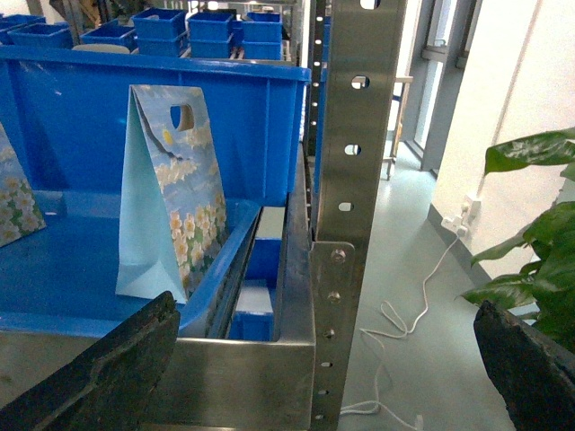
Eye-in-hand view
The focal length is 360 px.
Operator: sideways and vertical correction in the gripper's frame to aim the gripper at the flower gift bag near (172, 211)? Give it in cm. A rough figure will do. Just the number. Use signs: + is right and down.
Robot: (-10, 5)
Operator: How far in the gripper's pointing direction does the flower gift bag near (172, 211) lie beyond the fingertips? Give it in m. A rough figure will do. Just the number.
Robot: 0.14
